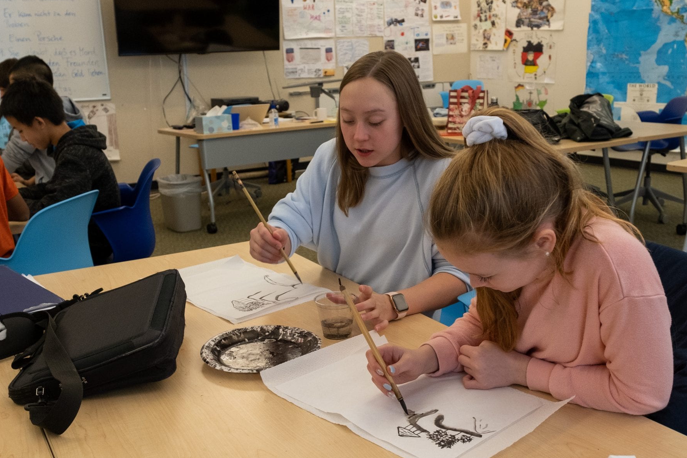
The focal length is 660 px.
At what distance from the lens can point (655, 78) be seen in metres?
5.81

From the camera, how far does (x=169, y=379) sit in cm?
110

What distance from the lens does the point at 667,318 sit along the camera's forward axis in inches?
35.9

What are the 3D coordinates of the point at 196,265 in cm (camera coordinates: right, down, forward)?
(-38, 10, 169)

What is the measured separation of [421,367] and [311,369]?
0.19 metres

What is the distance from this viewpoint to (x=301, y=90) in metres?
6.51

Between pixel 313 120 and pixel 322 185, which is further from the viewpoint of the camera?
pixel 313 120

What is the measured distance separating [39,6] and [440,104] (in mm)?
3298

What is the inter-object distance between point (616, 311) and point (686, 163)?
2.33m

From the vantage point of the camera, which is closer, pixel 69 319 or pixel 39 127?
pixel 69 319

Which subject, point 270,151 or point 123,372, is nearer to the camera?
point 123,372

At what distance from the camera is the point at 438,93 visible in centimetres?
560

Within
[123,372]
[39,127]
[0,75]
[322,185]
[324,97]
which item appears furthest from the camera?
[324,97]

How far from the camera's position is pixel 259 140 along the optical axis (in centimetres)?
473

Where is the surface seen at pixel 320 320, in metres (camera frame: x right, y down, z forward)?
(-0.05, 0.18, 1.31)

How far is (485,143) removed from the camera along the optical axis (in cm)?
101

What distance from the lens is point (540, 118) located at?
369 cm

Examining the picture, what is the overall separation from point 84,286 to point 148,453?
30.0 inches

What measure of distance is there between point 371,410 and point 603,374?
1.10 feet

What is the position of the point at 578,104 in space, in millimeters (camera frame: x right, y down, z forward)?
(1414, -748, 4049)

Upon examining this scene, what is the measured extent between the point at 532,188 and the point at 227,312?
2.29 feet

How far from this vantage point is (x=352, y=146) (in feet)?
5.21

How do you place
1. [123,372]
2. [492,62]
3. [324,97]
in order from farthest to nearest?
[492,62]
[324,97]
[123,372]
